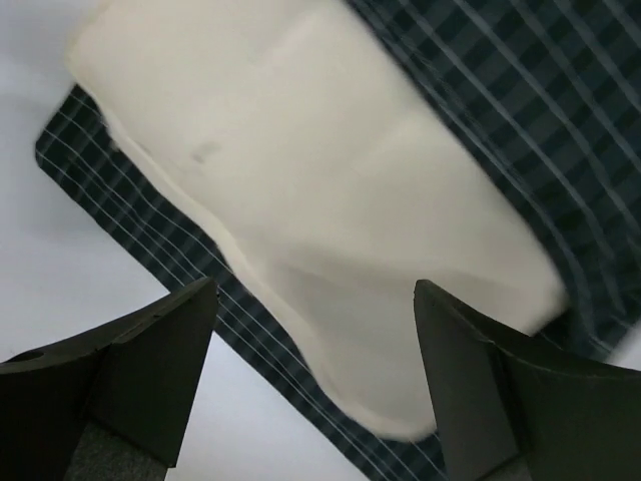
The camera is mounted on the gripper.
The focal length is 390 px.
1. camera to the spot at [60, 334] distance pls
~29.9 cm.
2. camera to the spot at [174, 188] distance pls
~20.6 cm.
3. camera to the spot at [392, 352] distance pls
~20.2 cm.
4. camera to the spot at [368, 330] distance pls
~20.1 cm.
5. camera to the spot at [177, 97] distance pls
~19.3 cm.
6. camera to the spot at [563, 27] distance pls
~17.8 cm.
